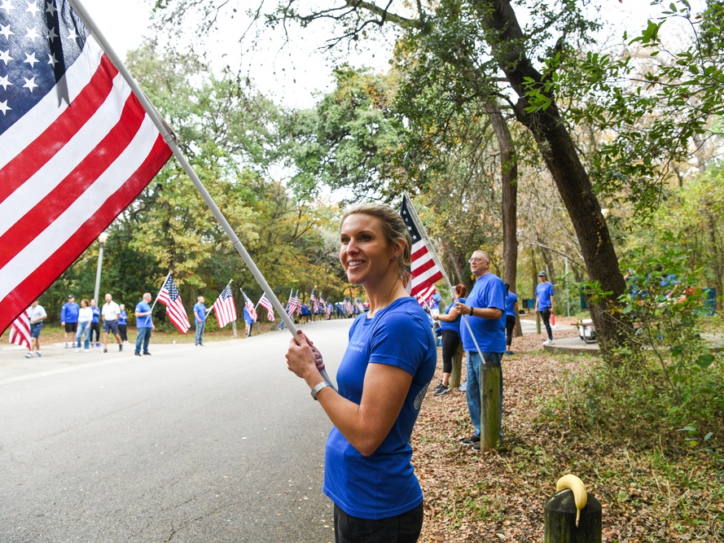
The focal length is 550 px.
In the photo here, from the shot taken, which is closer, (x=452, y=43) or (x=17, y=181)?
(x=17, y=181)

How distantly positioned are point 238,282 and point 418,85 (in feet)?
115

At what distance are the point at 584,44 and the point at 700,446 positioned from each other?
6.33 metres

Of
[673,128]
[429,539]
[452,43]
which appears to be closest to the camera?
[429,539]

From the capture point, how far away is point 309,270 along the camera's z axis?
1904 inches

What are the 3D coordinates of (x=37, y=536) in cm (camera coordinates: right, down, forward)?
(-237, 194, 403)

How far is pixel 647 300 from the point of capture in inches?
208

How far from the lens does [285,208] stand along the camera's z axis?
44371 mm

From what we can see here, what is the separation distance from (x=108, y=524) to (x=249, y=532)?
112 centimetres

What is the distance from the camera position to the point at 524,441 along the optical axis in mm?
5738

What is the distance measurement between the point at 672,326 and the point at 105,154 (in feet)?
16.2

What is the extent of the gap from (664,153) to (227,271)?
115ft

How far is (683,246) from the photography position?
5497 millimetres

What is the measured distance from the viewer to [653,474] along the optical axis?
4492mm

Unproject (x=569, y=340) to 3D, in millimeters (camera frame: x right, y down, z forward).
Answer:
(5589, 1863, 15001)

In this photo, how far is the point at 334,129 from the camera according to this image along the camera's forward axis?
26.3 meters

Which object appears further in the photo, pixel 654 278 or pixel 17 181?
pixel 654 278

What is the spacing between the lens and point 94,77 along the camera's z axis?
252 centimetres

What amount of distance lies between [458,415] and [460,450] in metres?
1.63

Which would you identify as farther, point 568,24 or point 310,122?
point 310,122

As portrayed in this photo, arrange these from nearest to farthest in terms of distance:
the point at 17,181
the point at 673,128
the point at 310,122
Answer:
the point at 17,181
the point at 673,128
the point at 310,122

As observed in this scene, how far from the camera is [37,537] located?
13.2 ft

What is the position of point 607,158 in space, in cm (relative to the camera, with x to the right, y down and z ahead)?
(223, -103, 507)
